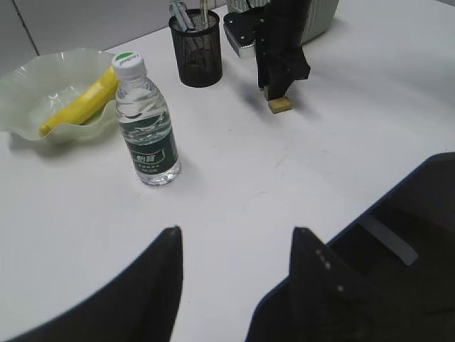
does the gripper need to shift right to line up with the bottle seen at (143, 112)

No

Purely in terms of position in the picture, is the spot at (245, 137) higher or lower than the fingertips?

Higher

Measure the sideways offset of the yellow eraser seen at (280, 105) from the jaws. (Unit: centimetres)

7.6 cm right

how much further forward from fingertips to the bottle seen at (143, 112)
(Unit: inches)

10.3 in

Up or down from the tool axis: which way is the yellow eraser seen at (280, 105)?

Down

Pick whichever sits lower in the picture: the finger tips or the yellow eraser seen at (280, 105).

The finger tips

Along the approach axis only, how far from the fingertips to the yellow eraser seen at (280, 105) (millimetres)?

428 mm

